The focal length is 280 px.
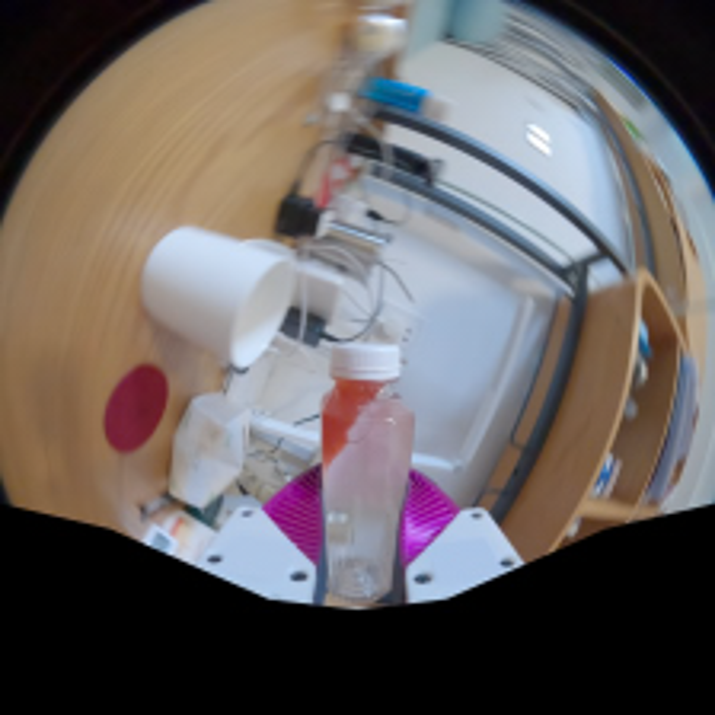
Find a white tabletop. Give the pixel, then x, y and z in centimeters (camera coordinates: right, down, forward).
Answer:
[480,320], at (23.4, -6.9, 49.9)

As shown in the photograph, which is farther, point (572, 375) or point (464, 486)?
point (464, 486)

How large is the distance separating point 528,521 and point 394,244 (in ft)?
1.780

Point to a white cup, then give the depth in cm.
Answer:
(218, 295), 13.0 cm

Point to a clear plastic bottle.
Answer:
[365,480]

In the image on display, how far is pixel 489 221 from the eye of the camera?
1.505 ft

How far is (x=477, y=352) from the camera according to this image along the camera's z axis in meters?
0.499

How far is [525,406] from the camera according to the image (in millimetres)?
390

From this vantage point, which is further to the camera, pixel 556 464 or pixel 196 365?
pixel 556 464

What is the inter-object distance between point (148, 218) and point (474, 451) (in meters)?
0.497

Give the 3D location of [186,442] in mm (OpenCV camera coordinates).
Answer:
(-191, 95, 257)

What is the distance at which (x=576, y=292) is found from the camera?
39.4 centimetres

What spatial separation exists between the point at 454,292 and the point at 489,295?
0.078 metres

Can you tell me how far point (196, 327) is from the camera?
14.0 centimetres

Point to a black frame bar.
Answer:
[534,186]

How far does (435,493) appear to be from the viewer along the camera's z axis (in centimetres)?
11.3

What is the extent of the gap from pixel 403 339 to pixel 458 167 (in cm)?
41.5

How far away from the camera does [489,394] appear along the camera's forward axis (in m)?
0.414

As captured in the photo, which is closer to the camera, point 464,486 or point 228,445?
point 228,445

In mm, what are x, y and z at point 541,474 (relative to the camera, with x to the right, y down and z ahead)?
(299, 192, 353)

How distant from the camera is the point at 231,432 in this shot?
10.71 inches
